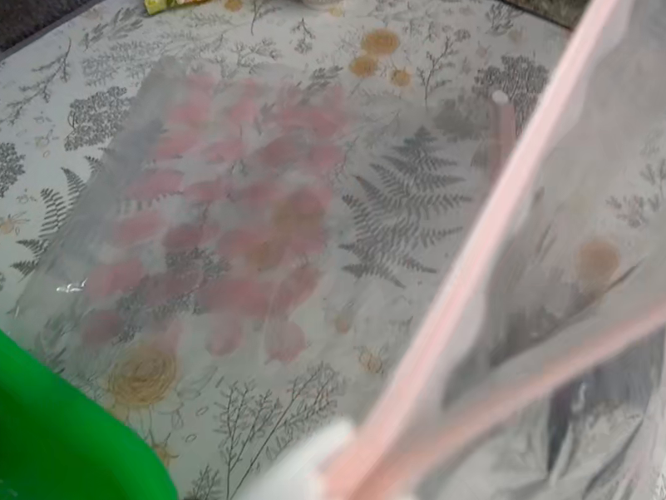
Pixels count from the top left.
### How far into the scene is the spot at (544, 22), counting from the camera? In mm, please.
about 563mm

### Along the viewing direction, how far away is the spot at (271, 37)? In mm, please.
about 572mm

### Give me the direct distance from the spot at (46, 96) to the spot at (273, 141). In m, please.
about 0.20m

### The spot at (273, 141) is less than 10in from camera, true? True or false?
false

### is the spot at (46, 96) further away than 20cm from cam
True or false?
true

